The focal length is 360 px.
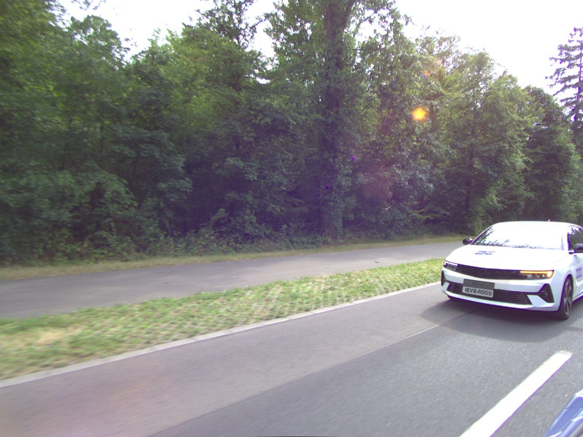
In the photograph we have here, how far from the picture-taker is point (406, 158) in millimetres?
20093

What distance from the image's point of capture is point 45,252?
9.73 metres

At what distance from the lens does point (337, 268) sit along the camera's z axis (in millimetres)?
9595

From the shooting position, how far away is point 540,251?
220 inches

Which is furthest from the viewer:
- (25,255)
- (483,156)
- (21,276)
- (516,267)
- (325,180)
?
(483,156)

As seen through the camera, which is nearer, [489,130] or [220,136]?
[220,136]

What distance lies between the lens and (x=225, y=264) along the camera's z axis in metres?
9.64

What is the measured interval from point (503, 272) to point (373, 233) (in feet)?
42.9

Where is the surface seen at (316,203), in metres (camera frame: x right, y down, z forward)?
(1.58, -0.94, 22.97)

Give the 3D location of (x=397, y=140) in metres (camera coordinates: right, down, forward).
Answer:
(5.81, -4.10, 19.59)

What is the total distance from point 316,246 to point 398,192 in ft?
27.3

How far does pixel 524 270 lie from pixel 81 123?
1193 cm

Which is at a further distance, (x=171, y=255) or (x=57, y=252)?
(x=171, y=255)

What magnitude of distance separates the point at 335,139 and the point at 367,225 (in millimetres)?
6089

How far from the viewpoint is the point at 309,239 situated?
1611cm

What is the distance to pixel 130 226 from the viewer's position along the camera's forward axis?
11.9 metres

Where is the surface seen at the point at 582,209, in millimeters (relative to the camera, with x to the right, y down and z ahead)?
(41697, -1297, 51143)

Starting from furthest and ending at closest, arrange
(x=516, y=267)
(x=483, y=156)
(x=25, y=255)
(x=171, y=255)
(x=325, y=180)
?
(x=483, y=156) → (x=325, y=180) → (x=171, y=255) → (x=25, y=255) → (x=516, y=267)

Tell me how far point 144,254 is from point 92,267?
231cm

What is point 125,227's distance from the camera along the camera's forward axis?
11604 millimetres

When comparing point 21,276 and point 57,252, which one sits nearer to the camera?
point 21,276

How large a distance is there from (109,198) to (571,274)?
11660 mm

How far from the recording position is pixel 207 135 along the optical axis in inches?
604
